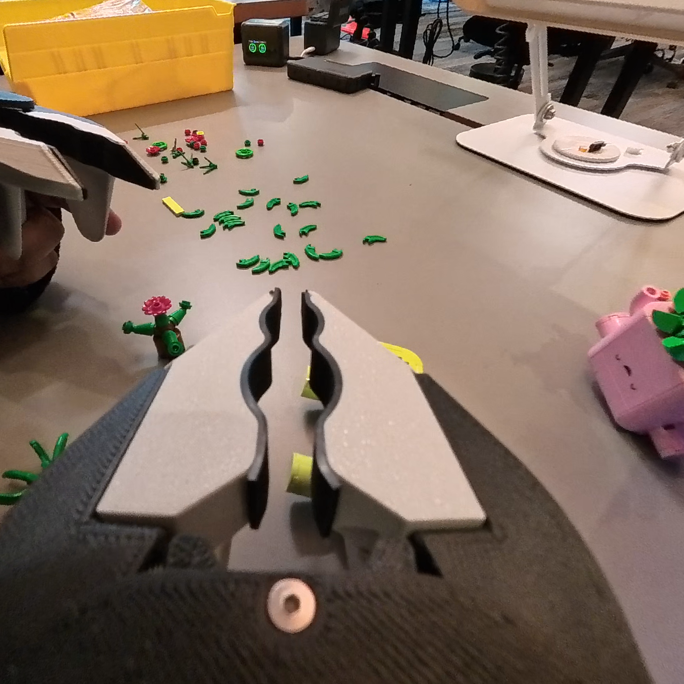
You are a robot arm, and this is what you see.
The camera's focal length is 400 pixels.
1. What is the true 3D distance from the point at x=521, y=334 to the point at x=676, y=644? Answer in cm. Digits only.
15.1
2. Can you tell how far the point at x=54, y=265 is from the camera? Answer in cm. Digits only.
23.4
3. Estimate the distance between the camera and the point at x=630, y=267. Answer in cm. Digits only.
32.1
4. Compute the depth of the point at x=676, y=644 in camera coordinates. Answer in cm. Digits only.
16.0
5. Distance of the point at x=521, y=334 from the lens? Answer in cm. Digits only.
26.2
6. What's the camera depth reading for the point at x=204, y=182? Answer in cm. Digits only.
37.3
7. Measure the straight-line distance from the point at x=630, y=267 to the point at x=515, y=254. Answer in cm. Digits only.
8.0
